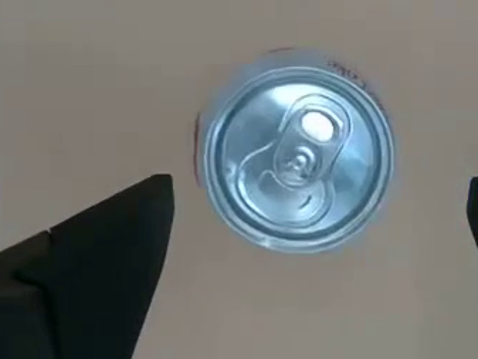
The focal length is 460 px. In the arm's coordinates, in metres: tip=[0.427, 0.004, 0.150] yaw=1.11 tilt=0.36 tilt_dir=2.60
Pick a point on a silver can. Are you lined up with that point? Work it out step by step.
Silver can: pixel (295, 142)
Going straight down, the gripper lands at: (314, 181)
Gap right in the picture ≈ -0.004 m
Gap up in the picture ≈ 0.011 m
Picture right, in the arm's axes = (cos(yaw), sin(yaw)) = (cos(1.11), sin(1.11)) = (0.445, 0.896)
Picture up, in the arm's axes = (-sin(yaw), cos(yaw)) = (-0.896, 0.445)
Move = gap right × picture right + gap up × picture up = -0.004 × (0.445, 0.896) + 0.011 × (-0.896, 0.445) = (-0.012, 0.001) m
Target = tip + move = (0.427, 0.004) + (-0.012, 0.001) = (0.415, 0.005) m
Length of the move = √((-0.012)² + 0.001²) = 0.012 m
Lined up (within 0.02 m)? 0.012 < 0.02, so yes
